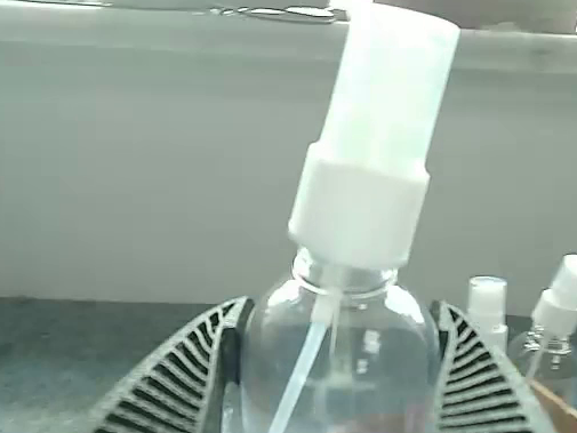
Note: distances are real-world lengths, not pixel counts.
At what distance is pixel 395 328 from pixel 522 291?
463mm

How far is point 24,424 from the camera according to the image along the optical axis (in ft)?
1.190

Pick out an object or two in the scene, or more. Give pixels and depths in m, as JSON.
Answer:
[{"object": "pale wall", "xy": [160, 167], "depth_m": 0.481}]

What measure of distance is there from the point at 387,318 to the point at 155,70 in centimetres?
40.8

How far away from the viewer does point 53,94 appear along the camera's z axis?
464 millimetres

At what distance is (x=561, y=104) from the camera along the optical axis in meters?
0.446

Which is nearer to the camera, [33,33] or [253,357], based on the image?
[253,357]

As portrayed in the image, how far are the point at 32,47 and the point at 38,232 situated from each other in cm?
17.0

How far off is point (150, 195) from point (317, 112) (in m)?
0.175

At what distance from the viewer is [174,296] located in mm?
522

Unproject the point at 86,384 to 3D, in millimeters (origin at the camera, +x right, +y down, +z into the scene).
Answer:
(-155, 129, 405)

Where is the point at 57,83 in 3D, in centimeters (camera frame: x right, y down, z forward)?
(-20.2, -11.6, 46.1)

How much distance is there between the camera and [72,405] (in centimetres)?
38.3

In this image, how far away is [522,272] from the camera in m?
0.499

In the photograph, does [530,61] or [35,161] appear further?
[35,161]

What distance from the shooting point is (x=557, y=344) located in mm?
289

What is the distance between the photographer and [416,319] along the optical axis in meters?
0.103
